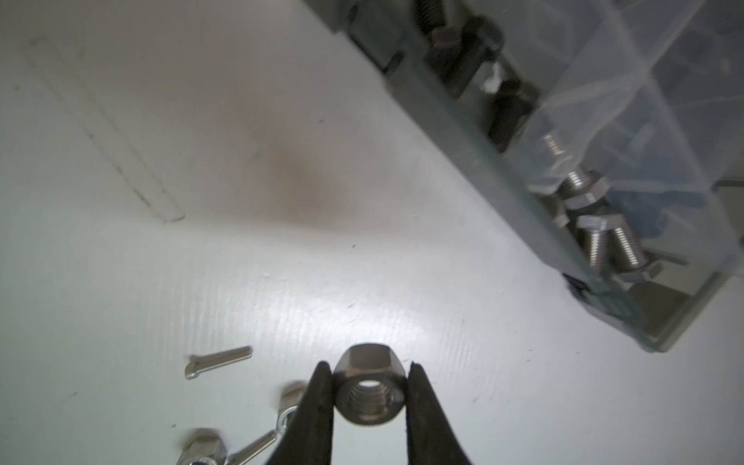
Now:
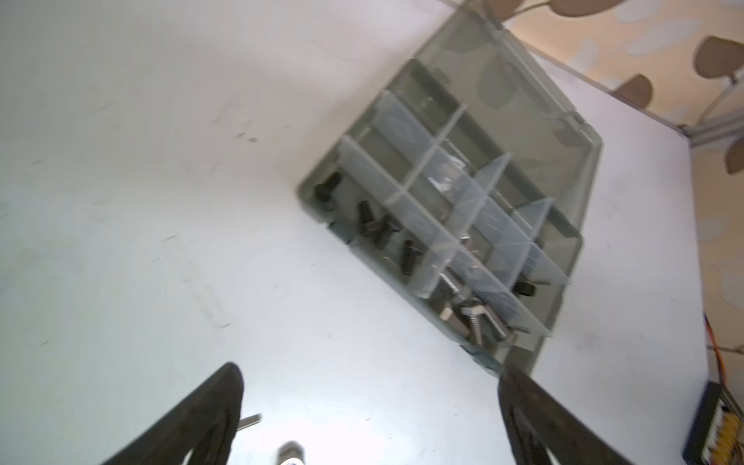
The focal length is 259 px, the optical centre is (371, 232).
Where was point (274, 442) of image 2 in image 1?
[274, 379]
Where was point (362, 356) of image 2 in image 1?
[402, 279]
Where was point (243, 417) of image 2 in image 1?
[224, 350]
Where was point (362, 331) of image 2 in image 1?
[405, 242]
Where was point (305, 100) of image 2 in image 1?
out of view
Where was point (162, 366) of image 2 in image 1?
[82, 276]
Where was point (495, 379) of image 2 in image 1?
[595, 321]
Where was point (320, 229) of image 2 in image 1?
[336, 49]
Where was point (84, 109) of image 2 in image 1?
out of view
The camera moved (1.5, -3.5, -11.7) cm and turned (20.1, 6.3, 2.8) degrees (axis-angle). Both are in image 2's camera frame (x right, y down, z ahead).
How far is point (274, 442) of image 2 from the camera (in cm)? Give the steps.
Match in image 1: (274, 379)
Lens distortion: small, but non-square pixels can throw off triangulation
Estimated depth ~ 23.5 cm
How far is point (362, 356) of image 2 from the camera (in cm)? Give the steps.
Match in image 1: (402, 279)
Lens distortion: small, but non-square pixels can throw off triangulation
Estimated depth ~ 26.9 cm
